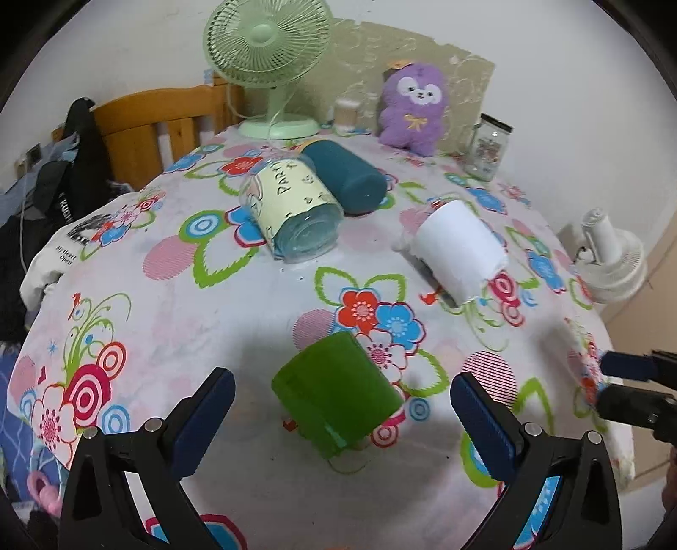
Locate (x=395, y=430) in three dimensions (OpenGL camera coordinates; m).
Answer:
(0.033, -0.081, -0.140)

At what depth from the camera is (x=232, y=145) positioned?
1.244ft

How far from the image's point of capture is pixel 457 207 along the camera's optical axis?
0.620 ft

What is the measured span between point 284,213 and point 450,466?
0.20m

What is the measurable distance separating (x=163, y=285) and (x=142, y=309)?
0.03m

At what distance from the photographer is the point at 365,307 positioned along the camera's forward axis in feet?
0.64

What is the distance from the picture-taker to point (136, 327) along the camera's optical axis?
15.1 cm

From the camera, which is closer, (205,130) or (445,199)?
(445,199)

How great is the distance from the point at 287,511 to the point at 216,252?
205mm

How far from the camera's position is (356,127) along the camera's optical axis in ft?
1.70

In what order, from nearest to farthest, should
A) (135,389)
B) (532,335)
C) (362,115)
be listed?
(135,389), (532,335), (362,115)

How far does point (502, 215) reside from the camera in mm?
358

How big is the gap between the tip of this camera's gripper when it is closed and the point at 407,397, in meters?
0.06

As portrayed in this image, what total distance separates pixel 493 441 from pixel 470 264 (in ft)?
0.45

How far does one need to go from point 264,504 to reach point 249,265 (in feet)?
0.58

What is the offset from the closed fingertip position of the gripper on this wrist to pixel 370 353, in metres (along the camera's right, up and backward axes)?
(0.020, -0.004, -0.041)

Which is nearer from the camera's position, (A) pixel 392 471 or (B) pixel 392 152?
(A) pixel 392 471

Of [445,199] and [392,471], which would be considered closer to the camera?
[392,471]

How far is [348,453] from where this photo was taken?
12.8cm

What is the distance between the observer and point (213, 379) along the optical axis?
9.5cm

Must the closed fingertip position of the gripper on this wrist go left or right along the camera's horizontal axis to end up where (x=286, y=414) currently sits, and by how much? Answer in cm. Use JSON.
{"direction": "left", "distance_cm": 3.1}

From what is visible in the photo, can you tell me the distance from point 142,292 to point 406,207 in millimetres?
299

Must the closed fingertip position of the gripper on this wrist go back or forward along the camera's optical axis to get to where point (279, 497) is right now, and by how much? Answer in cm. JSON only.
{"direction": "back", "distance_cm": 2.5}

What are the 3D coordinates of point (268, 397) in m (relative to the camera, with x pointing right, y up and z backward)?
(-0.043, -0.060, -0.142)

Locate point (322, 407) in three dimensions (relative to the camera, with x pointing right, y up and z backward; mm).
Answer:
(-8, -47, -103)

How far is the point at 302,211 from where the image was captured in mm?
170

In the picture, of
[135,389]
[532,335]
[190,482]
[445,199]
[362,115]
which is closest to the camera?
[190,482]
